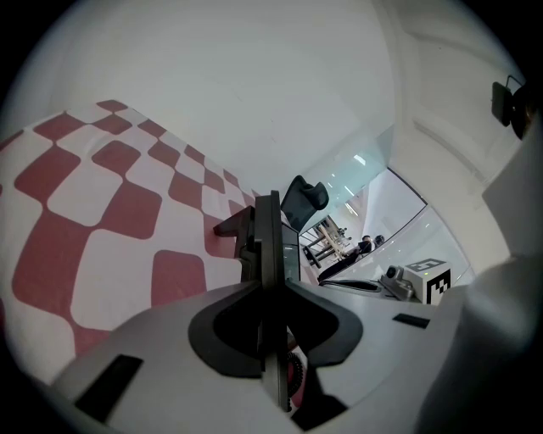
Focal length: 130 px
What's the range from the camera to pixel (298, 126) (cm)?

89.4 centimetres

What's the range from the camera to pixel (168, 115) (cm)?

53.7 centimetres

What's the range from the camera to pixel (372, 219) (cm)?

327.9 centimetres

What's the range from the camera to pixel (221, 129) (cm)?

74.4 centimetres

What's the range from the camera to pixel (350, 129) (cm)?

100.8 centimetres

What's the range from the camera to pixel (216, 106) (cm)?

61.8 centimetres

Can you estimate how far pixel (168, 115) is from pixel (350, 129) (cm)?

152.6 centimetres

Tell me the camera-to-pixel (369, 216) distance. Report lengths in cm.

335.5 centimetres

